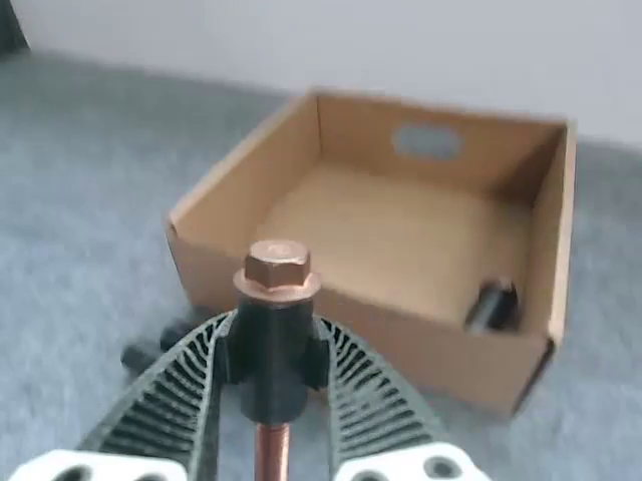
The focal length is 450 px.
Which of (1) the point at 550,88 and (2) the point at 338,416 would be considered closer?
(2) the point at 338,416

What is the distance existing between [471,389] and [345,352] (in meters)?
0.122

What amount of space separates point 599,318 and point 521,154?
0.121m

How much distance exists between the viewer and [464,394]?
0.208 meters

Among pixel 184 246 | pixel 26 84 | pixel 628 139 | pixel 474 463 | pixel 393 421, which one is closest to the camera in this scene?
pixel 393 421

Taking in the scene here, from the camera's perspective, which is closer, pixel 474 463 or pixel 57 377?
pixel 474 463

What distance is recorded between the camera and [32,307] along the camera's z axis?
284 millimetres

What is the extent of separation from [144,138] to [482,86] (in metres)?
0.312

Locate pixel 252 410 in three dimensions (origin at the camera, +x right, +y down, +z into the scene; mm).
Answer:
(-16, 46, 117)

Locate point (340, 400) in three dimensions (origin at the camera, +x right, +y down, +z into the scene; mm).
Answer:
(5, 33, 91)

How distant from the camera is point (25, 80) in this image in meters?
0.567

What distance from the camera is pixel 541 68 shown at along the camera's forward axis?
375 mm

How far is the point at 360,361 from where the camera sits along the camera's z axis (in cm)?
10.3

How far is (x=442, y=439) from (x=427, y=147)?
0.343 meters

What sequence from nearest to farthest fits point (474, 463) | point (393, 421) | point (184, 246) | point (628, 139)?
point (393, 421)
point (474, 463)
point (184, 246)
point (628, 139)

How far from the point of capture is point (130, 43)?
554 mm

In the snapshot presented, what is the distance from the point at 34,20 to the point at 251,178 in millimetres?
521

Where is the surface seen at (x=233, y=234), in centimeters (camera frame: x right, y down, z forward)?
(-5.1, 0.2, 28.8)

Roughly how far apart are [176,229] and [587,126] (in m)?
0.349

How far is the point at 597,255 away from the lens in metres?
0.287

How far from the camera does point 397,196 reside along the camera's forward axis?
343mm

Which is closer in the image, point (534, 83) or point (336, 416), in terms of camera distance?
point (336, 416)

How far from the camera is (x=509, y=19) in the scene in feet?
1.193
